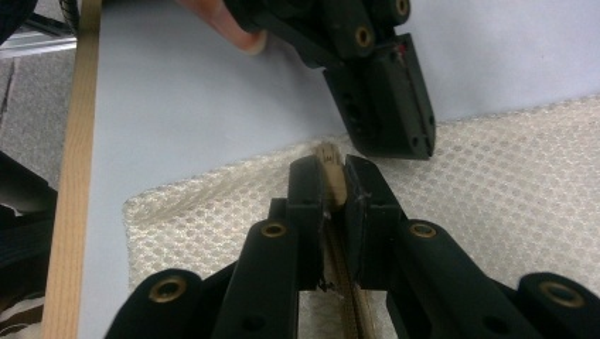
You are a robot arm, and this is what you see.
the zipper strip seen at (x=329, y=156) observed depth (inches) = 4.0
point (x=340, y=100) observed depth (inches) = 3.7
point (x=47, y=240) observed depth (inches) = 9.1
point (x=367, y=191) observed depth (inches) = 3.0
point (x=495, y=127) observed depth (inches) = 4.6
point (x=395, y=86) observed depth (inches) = 3.4
